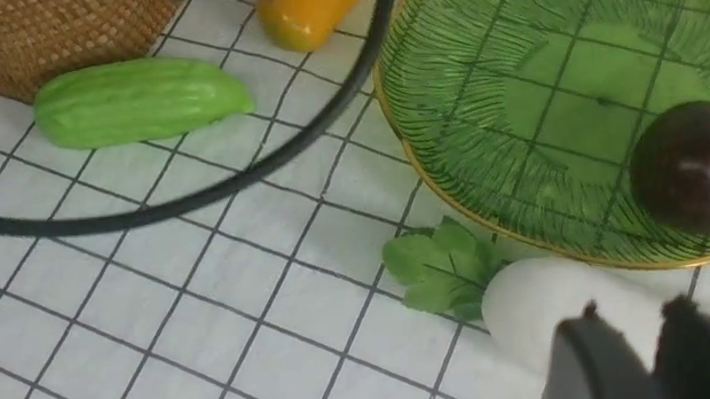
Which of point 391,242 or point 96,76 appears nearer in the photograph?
point 391,242

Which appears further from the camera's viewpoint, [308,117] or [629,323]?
[308,117]

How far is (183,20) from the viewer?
26.18 inches

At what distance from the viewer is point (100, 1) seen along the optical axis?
58.6 cm

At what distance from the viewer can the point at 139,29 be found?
0.63 metres

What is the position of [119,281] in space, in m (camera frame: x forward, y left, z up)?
(0.570, 0.130, -0.046)

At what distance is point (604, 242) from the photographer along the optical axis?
0.55 meters

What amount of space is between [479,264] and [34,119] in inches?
11.54

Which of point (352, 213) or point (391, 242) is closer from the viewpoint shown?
point (391, 242)

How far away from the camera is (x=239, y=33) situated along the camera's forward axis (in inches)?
25.73

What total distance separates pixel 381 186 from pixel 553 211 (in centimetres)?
9.2

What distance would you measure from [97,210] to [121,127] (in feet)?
0.17

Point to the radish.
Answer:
(539, 303)

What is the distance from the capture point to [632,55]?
2.044 ft

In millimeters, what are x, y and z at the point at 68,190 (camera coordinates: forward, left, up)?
(604, 170, 5)

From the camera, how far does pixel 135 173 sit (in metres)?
0.61

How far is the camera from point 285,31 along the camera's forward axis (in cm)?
61.6

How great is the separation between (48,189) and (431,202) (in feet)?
0.74
